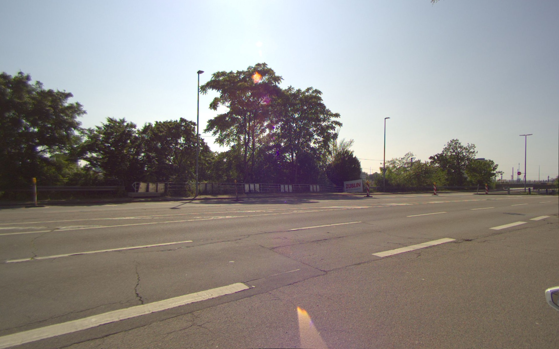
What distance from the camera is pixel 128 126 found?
23.0 meters

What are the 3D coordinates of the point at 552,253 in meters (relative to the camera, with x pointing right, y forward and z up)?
(5.61, 5.94, -1.53)

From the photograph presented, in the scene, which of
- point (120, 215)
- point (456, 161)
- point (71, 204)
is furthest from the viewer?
point (456, 161)

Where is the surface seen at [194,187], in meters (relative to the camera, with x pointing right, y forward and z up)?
(-7.47, 24.45, -0.88)

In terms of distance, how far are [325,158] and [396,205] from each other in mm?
22832

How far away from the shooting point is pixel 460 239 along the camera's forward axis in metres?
7.08

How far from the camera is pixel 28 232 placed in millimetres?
6881

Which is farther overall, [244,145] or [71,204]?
[244,145]

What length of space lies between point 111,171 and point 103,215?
17.0m

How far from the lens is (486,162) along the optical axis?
69.1 meters

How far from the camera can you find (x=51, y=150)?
2151cm

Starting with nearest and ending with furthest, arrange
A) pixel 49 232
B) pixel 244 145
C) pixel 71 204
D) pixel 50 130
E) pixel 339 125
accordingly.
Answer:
pixel 49 232 < pixel 71 204 < pixel 50 130 < pixel 244 145 < pixel 339 125

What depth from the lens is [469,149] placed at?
2299 inches

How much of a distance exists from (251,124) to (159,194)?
1756 cm

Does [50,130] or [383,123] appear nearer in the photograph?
[50,130]

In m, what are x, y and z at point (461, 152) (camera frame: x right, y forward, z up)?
(37.14, 59.20, 4.84)

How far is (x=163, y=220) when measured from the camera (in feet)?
29.1

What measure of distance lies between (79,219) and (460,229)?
37.5ft

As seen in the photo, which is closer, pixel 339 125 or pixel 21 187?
pixel 21 187

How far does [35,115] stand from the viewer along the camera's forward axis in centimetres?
1837

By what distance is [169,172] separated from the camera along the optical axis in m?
29.9

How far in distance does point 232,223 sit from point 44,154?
17.7m

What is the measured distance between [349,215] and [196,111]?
700 inches
